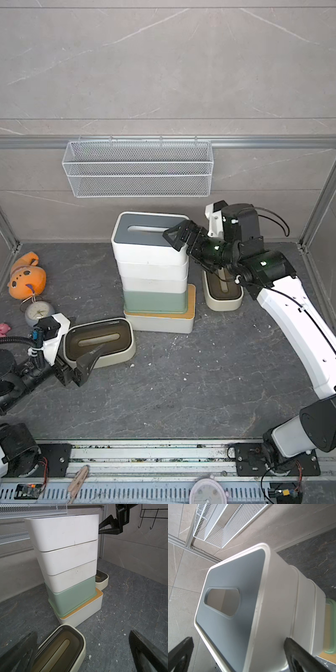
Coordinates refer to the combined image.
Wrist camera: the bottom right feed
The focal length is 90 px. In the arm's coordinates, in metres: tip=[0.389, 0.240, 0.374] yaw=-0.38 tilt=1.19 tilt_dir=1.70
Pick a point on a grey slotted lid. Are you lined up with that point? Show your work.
Grey slotted lid: pixel (230, 620)
Going straight down, the gripper lands at: (240, 641)
Offset right in the picture ≈ -0.018 m
Offset up in the picture ≈ 0.022 m
Picture right, in the arm's axes = (cos(yaw), sin(yaw)) = (cos(-0.38), sin(-0.38)) = (0.929, -0.371)
Picture up, in the arm's axes = (-sin(yaw), cos(yaw)) = (0.371, 0.929)
Move = offset right * picture right + offset up * picture up = -0.018 * (0.929, -0.371) + 0.022 * (0.371, 0.929) = (-0.009, 0.027) m
New position = tip + move = (0.389, 0.240) + (-0.009, 0.027) = (0.380, 0.267) m
Length of the move = sqrt((-0.009)^2 + 0.027^2) = 0.028 m
Lined up (within 0.02 m)? 0.028 >= 0.02, so no
